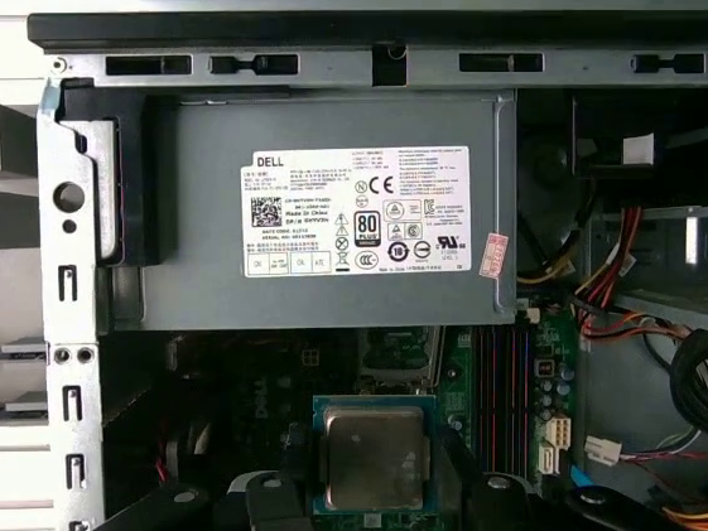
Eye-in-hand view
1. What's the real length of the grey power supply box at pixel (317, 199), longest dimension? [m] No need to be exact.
0.12 m
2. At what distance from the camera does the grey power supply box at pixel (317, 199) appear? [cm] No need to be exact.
17 cm
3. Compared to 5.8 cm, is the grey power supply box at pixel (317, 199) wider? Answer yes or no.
yes
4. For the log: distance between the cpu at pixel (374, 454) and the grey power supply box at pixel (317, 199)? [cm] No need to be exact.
8 cm
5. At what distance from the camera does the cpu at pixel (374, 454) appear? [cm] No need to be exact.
15 cm
